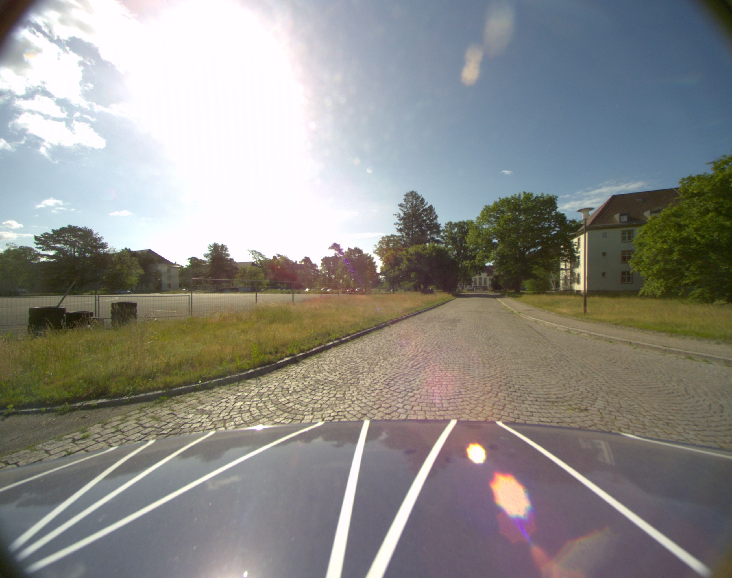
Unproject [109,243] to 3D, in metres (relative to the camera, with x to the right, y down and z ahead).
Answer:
(-76.14, -14.36, 75.86)

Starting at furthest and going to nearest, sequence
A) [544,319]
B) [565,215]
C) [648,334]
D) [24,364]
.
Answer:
[565,215], [544,319], [648,334], [24,364]

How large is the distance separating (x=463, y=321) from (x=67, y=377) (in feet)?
43.7

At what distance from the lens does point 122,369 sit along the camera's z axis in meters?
4.50

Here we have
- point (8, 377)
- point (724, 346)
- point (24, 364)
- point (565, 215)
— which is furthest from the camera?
point (565, 215)

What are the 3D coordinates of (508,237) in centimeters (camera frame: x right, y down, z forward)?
(2325, -894, 4228)

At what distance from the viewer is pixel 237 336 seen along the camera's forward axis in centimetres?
718

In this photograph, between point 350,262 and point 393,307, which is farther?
point 350,262

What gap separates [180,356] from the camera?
546 centimetres

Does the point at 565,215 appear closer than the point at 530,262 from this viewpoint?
Yes

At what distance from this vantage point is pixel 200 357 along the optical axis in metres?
5.27

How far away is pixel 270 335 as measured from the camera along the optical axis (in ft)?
26.6

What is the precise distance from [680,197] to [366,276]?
48.7 metres

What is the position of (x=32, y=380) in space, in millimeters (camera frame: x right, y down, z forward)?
(-5432, 1438, 4171)

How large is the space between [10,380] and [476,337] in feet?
34.3

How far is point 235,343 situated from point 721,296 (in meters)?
30.3

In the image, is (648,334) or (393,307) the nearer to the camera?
(648,334)

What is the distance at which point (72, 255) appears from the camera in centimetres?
6881

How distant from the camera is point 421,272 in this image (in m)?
52.9

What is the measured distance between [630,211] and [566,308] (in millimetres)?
48573

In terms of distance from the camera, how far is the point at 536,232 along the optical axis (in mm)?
44420

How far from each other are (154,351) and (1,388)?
2.07m

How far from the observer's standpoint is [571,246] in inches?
1517
